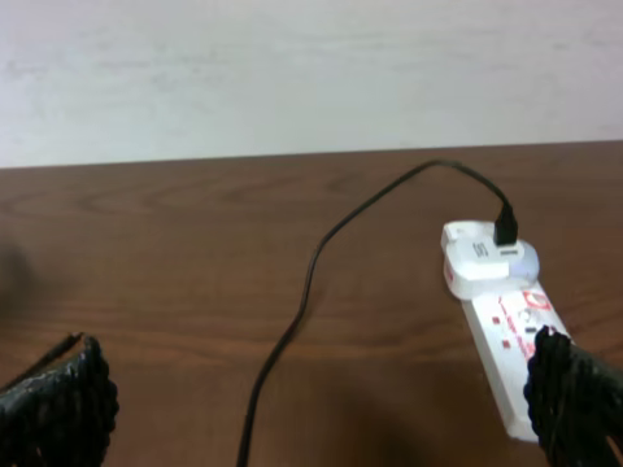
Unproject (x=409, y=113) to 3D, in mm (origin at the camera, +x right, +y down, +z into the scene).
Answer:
(134, -164, 573)

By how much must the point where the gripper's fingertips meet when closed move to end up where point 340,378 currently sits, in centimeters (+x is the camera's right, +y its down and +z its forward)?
(2.2, 7.5, 22.4)

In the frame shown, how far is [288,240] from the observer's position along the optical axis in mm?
453

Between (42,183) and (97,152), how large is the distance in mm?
89

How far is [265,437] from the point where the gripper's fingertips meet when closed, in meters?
0.221

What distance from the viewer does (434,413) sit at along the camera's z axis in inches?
11.42

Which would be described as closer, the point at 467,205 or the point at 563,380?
the point at 563,380

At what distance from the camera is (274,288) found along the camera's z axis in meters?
0.400

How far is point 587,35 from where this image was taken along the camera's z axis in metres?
0.505

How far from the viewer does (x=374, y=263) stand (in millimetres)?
414

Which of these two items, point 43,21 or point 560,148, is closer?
point 43,21

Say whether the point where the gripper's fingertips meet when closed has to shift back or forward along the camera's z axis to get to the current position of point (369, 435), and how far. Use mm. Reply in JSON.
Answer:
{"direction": "forward", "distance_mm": 188}

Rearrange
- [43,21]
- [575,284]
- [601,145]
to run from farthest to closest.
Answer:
1. [601,145]
2. [43,21]
3. [575,284]

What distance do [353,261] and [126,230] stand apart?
27.1 cm

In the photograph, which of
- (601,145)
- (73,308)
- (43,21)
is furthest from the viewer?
(601,145)

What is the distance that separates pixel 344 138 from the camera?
23.56 inches

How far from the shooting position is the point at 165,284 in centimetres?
41.5

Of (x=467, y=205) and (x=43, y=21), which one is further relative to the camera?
(x=43, y=21)

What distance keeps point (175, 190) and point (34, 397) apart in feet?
1.666

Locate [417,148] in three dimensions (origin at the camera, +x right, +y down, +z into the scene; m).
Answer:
(0.152, -0.122, 0.602)

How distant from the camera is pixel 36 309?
0.403 metres

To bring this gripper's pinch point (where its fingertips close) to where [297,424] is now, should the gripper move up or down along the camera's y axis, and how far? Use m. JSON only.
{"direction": "down", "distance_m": 0.099}

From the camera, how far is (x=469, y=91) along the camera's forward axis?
21.73 inches

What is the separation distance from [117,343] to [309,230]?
21.8 centimetres

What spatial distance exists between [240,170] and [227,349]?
301 mm

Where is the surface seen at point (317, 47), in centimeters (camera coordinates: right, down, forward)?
(0.7, -23.3, 52.4)

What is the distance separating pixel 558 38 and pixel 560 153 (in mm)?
143
